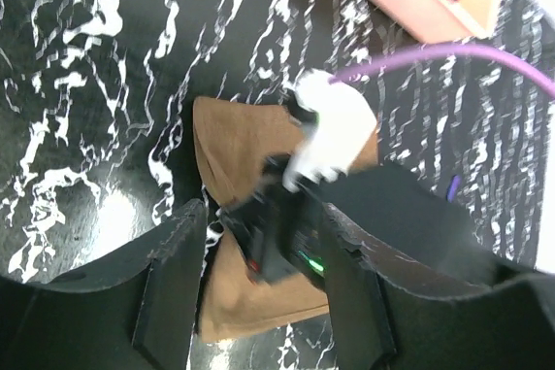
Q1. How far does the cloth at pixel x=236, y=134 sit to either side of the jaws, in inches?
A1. 1.2 inches left

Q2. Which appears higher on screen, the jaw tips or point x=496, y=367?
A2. The jaw tips

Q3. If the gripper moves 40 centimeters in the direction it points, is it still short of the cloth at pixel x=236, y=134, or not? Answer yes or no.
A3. No

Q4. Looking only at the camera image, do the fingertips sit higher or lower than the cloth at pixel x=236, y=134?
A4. Lower

